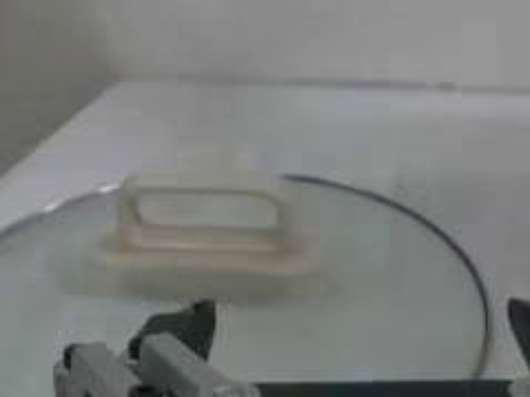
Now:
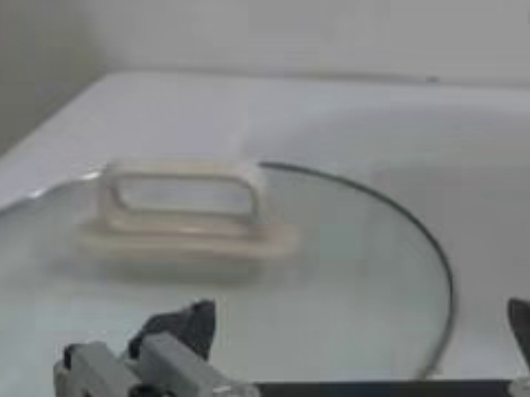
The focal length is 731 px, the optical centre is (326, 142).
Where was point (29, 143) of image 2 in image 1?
[39, 154]
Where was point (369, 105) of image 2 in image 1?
[385, 113]
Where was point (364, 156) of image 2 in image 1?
[384, 165]
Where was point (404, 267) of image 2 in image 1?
[433, 282]
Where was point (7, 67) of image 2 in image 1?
[14, 77]
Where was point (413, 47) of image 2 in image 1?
[428, 53]
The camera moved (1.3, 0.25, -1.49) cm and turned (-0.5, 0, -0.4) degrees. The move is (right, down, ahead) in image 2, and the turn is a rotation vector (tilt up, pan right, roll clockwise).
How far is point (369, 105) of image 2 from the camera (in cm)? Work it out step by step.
In image 1: (385, 113)
Lens distortion: small
With the camera's turn undone = (385, 113) rotated by (0.5, 0, 0.4) degrees = (385, 107)
Parallax in x = 385 − 369 = 16 px
Pixels from centre = 385 − 326 = 59 px
Depth = (focal length × move right − pixels from centre × move ahead) / parallax = (731 × 1.3 − 59 × (-1.49)) / 16 = (950.3 − (-87.91)) / 16 = 1038.21 / 16 = 64.9 cm
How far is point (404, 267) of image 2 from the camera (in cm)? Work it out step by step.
In image 1: (433, 282)
Lens distortion: small
With the camera's turn undone = (433, 282) rotated by (0.5, 0, 0.4) degrees = (432, 276)
Parallax in x = 432 − 404 = 28 px
Pixels from centre = 432 − 326 = 106 px
Depth = (focal length × move right − pixels from centre × move ahead) / parallax = (731 × 1.3 − 106 × (-1.49)) / 28 = (950.3 − (-157.94)) / 28 = 1108.24 / 28 = 39.6 cm
